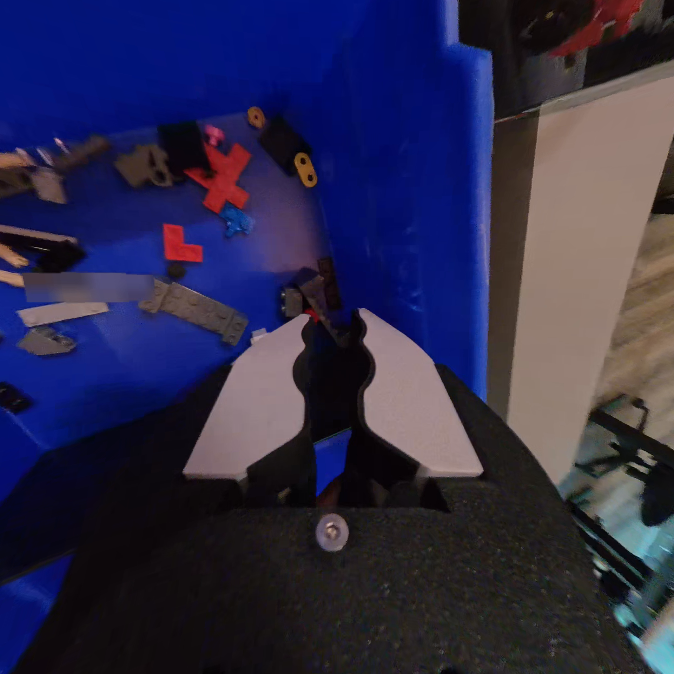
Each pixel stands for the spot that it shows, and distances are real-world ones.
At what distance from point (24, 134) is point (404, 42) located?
13.4cm

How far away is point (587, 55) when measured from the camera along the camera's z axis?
10.2 cm

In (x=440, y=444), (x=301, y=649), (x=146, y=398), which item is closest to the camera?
(x=301, y=649)

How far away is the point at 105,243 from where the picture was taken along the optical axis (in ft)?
0.429

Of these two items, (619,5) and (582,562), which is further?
(619,5)

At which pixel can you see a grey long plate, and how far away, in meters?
(197, 310), 0.152 meters

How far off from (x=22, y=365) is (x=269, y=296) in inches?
4.83

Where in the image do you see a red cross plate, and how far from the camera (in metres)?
(226, 178), 0.135 metres

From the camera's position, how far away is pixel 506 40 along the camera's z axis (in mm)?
126

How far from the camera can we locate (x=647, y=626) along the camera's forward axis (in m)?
1.703

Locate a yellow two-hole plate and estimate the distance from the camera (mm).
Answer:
(305, 169), 145 mm

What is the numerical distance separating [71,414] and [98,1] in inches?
6.75

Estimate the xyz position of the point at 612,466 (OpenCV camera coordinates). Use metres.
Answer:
(1.973, 0.928, 2.028)

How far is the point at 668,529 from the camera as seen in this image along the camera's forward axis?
10.314ft

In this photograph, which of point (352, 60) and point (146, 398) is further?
point (146, 398)

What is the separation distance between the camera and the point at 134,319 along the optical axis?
0.147 metres

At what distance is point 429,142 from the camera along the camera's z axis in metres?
0.080

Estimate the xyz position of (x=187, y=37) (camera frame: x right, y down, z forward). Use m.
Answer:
(-0.042, -0.084, 0.079)

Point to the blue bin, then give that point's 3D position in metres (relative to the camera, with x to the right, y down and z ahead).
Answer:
(401, 182), at (0.022, -0.052, 0.096)

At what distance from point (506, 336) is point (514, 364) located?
0.040m

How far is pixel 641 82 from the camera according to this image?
0.113m
